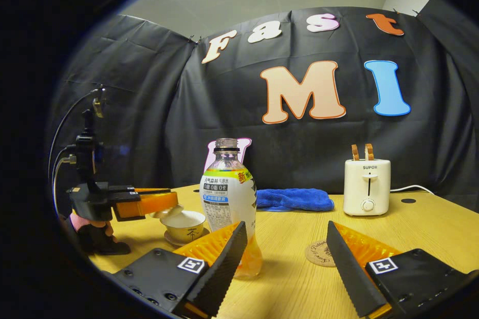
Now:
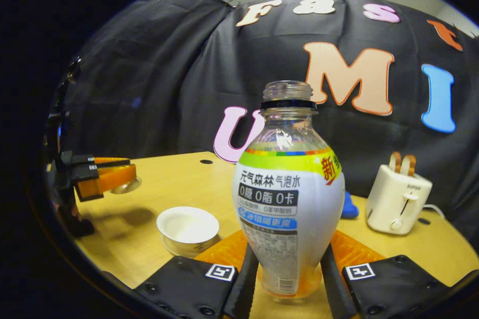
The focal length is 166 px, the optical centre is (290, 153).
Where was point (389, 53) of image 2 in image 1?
[332, 61]
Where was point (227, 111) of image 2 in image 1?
[210, 146]
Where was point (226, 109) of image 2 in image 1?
[209, 144]
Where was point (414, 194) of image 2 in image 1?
[373, 173]
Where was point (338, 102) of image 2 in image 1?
[298, 116]
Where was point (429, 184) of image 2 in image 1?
[387, 161]
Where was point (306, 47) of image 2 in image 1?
[262, 74]
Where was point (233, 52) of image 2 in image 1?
[204, 89]
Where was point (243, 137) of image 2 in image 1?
hidden
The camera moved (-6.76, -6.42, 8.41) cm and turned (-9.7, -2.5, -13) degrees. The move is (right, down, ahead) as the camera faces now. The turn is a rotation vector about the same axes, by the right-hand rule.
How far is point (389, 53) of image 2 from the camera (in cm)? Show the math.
Match in image 1: (332, 61)
Lens distortion: too large to triangulate
Depth by eye ≈ 48.7 cm
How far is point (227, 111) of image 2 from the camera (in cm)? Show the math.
Match in image 1: (210, 146)
Lens distortion: too large to triangulate
Depth by eye ≈ 85.0 cm
